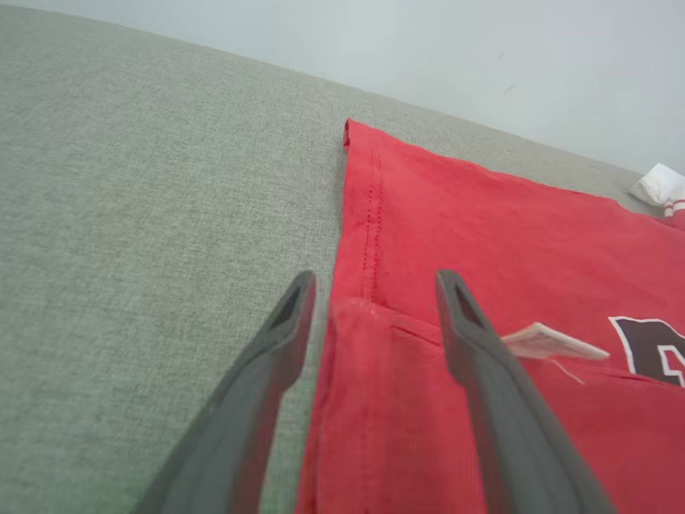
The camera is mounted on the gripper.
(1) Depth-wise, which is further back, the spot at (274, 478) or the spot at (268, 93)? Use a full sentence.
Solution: Of the spot at (274, 478) and the spot at (268, 93), the more distant from the viewpoint is the spot at (268, 93).
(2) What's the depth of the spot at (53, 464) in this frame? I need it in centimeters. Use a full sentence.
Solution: From where the picture was taken, the spot at (53, 464) is about 9.0 cm away.
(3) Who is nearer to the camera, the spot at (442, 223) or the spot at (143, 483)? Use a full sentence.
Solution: Between the spot at (442, 223) and the spot at (143, 483), the one closer to the camera is the spot at (143, 483).
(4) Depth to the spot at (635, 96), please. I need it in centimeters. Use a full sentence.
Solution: By my estimate, the spot at (635, 96) is 43.7 cm from the camera.
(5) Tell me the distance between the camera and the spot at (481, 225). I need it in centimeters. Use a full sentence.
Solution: Looking through the camera, the spot at (481, 225) is about 19.2 cm away.
